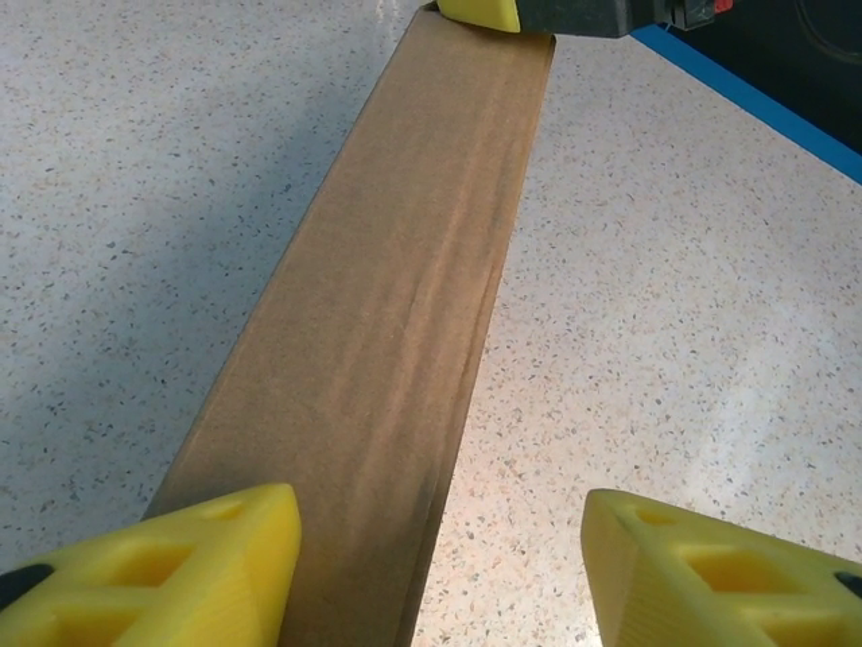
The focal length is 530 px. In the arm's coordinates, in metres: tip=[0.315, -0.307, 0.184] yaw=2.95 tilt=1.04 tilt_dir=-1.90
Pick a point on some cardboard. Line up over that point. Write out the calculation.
Cardboard: at (340, 398)
Going straight down, the gripper lands at: (429, 523)
Gap right in the picture ~ -0.019 m
Gap up in the picture ~ 0.026 m
Picture right, in the arm's axes = (cos(yaw), sin(yaw)) = (cos(2.95), sin(2.95)) = (-0.982, 0.190)
Picture up, in the arm's axes = (-sin(yaw), cos(yaw)) = (-0.190, -0.982)
Move = gap right * picture right + gap up * picture up = -0.019 * (-0.982, 0.190) + 0.026 * (-0.190, -0.982) = (0.014, -0.029) m
Target = tip + move = (0.315, -0.307) + (0.014, -0.029) = (0.329, -0.336) m
Distance to move = sqrt(0.014**2 + (-0.029)**2) = 0.032 m
Lined up already (within 0.02 m)? 0.032 >= 0.02, so no
